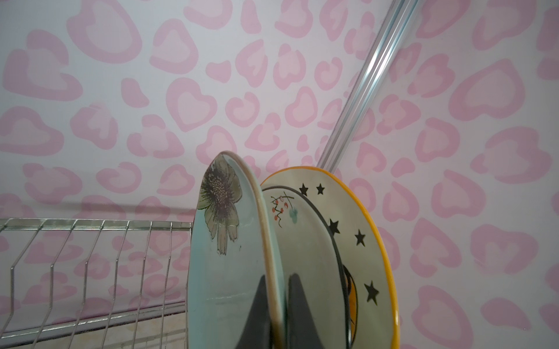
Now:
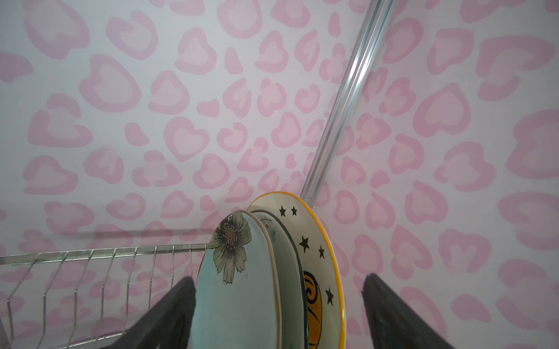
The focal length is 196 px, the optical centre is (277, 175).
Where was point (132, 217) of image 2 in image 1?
[125, 190]
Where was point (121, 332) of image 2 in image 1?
[108, 316]
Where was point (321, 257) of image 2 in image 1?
[360, 244]
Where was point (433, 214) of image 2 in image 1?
[466, 207]
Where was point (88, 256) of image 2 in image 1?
[71, 227]
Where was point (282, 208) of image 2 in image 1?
[303, 187]
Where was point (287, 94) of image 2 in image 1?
[307, 65]
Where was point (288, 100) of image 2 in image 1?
[308, 73]
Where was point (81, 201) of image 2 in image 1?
[67, 167]
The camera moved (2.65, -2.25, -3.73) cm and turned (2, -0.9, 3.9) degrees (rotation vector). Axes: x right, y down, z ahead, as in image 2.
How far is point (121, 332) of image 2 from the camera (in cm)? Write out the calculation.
In image 1: (108, 316)
Lens distortion: small, but non-square pixels can throw off triangulation
Depth by eye ~ 46.3 cm
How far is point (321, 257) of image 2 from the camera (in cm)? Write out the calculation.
In image 1: (360, 244)
Lens distortion: small
Corrected for the turn = (360, 244) rotated by (-2, 0.9, -3.9) degrees = (370, 246)
Disparity in x = 370 - 321 = 49 px
Pixels from centre = 370 - 277 = 93 px
Depth = (focal length * move right - pixels from centre * move ahead) / disparity = (196 * 2.65 - 93 * (-3.73)) / 49 = (519.4 - (-346.89)) / 49 = 866.29 / 49 = 17.7 cm
